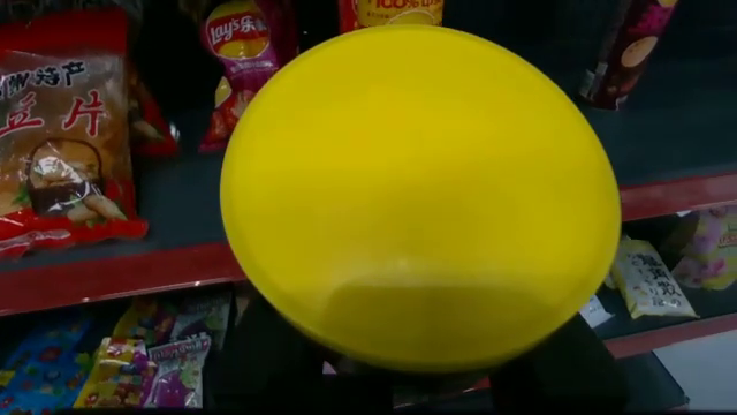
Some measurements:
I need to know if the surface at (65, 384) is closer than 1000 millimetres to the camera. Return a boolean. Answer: true
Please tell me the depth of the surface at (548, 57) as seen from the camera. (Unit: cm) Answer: approximately 62.3 centimetres
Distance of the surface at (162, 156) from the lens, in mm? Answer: approximately 463 millimetres
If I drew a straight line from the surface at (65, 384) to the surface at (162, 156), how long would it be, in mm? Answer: approximately 509 millimetres
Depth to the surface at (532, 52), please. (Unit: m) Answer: approximately 0.613 metres
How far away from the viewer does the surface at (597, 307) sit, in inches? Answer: approximately 29.5 inches
